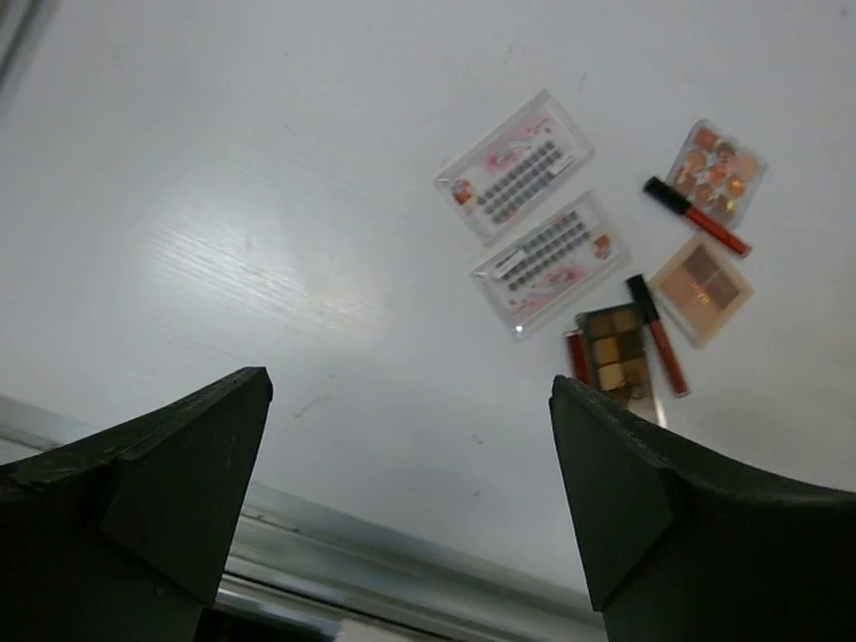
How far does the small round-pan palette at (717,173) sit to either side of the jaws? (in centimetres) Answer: Right by 24.5 cm.
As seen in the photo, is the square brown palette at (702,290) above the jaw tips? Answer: Yes.
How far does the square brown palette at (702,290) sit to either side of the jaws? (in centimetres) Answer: Right by 22.9 cm.
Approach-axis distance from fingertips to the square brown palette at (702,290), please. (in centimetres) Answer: 21.4 cm.
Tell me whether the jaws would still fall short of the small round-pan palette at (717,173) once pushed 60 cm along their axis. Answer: No.
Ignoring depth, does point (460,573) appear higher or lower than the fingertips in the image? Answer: Lower.
